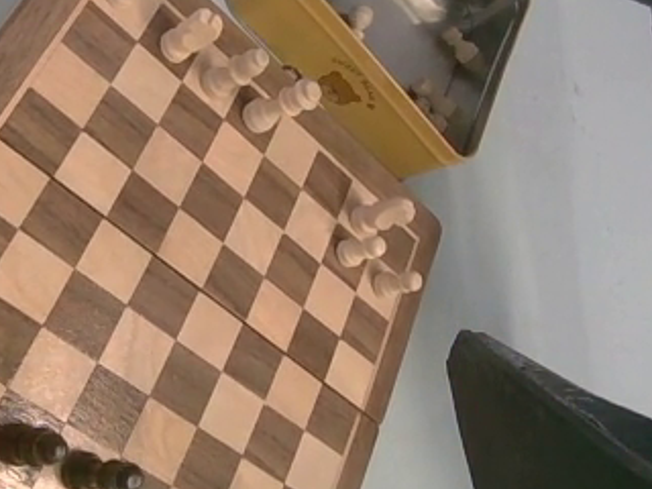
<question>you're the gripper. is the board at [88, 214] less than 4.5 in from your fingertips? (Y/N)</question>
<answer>N</answer>
